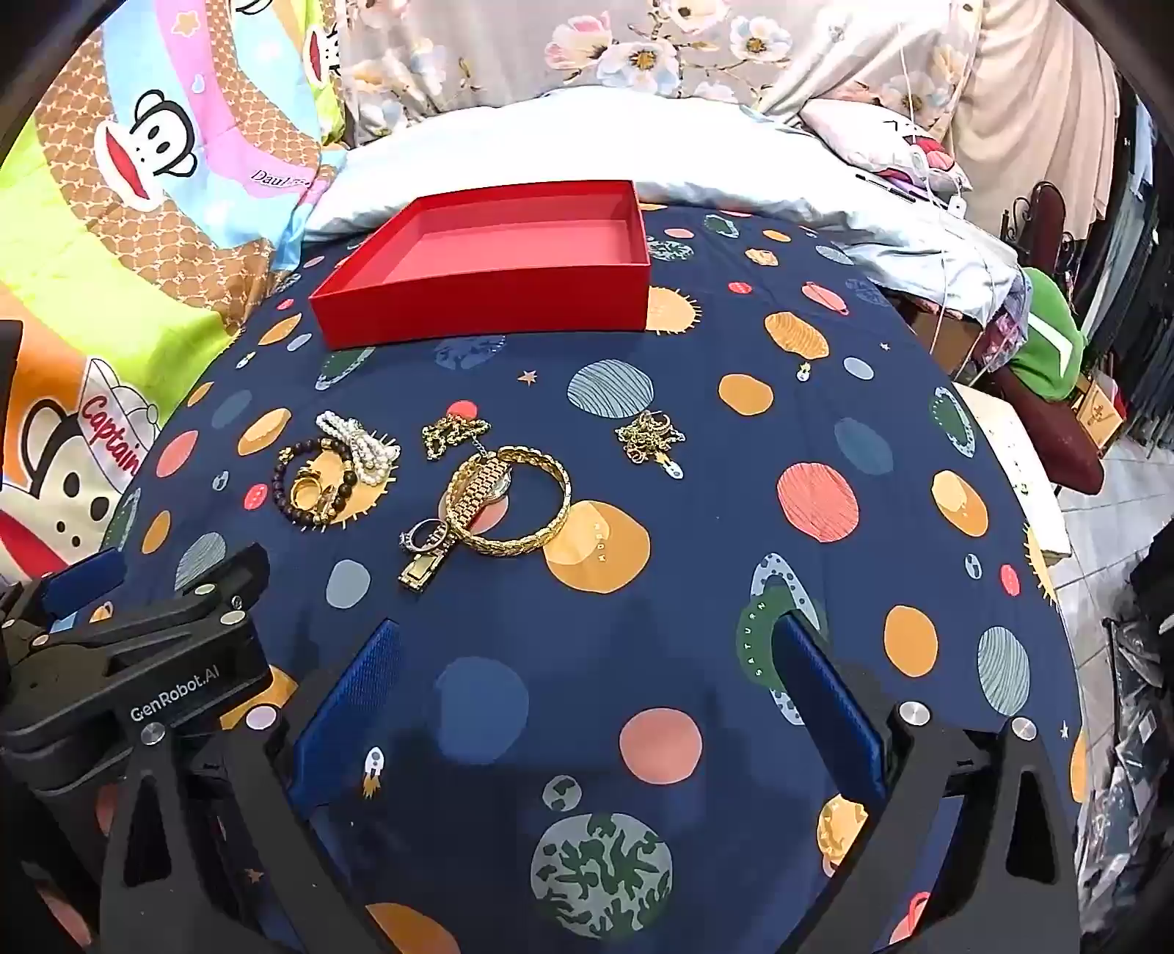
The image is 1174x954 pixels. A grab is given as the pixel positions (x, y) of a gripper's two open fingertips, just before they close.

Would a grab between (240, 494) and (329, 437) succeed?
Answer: No

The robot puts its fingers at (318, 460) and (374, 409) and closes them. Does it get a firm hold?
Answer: Yes

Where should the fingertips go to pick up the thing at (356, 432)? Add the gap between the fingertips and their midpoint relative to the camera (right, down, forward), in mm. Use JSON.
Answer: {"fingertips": [[301, 470], [400, 412]], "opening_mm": 70, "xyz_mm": [-139, -31, 237]}

